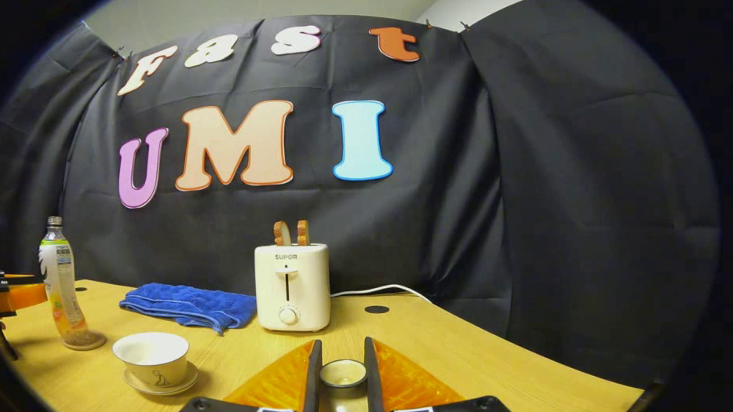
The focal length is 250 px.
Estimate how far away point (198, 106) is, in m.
0.690
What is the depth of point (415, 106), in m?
0.776
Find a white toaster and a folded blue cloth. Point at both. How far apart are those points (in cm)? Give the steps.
White toaster: at (292, 287), depth ~ 42.2 cm
Folded blue cloth: at (188, 304), depth ~ 44.5 cm
Gap across the image ~ 25.1 cm
Depth gap = 44.5 - 42.2 = 2.3 cm
Total distance = sqrt(gap across the image**2 + depth gap**2) = sqrt(25.1**2 + 2.3**2) = 25.2 cm
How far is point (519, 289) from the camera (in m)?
0.681
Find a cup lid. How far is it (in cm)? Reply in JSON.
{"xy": [342, 373], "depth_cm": 11.1}
